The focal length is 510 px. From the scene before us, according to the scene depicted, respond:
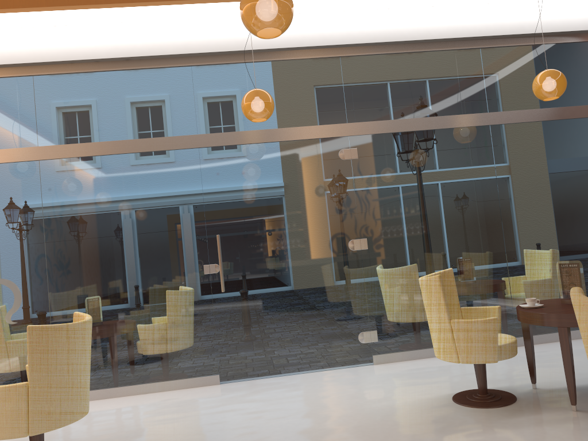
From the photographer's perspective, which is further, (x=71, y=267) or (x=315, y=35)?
(x=315, y=35)

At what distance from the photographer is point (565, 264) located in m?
3.97

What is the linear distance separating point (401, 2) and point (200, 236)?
132 inches

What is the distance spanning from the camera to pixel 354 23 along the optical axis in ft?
18.4

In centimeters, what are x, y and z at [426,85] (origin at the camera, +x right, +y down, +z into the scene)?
(150, -152, 575)

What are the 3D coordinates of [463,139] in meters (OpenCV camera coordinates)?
(1.91, -0.92, 5.74)

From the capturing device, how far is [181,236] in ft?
17.6

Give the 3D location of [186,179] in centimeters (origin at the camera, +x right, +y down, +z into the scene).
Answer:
(-114, -44, 541)

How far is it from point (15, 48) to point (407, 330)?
16.7ft

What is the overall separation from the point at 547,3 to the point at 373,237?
3.39 meters

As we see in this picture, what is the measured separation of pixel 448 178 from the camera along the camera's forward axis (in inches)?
224

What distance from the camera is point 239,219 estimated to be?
17.8 feet

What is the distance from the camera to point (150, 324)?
5.27 meters

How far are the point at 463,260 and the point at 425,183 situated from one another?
0.95 metres

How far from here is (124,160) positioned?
17.6ft

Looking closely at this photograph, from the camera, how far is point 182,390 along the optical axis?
17.1 ft

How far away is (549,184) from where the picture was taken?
581cm

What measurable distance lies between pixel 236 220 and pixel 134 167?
47.6 inches

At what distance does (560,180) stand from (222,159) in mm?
3841
